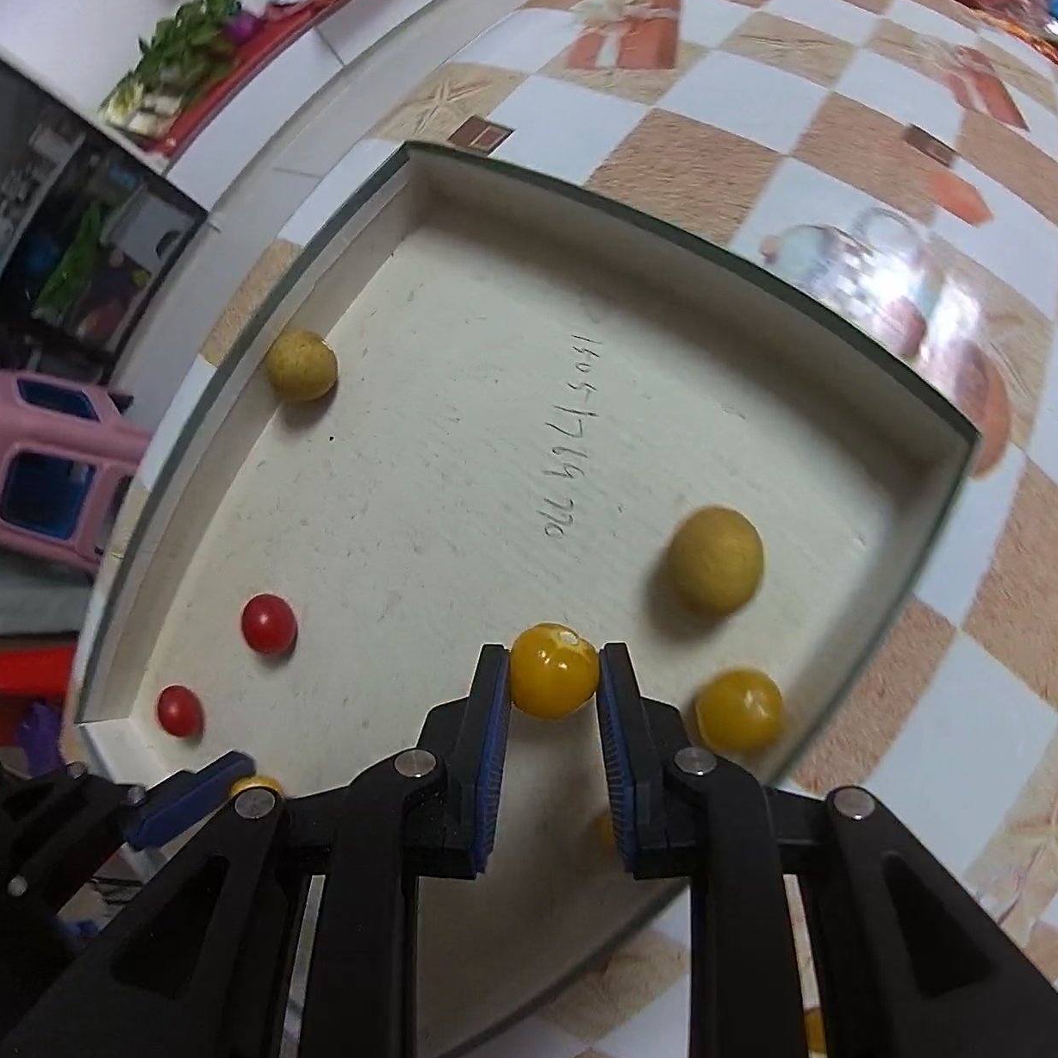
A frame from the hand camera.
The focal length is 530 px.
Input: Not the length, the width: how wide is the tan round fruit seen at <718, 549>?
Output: 2.5 cm
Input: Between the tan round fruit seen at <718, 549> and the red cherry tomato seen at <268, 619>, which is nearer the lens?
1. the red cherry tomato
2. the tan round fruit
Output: 2. the tan round fruit
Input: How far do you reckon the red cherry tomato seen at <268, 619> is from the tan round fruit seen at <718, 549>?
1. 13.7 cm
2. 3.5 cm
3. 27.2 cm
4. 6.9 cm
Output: 1. 13.7 cm
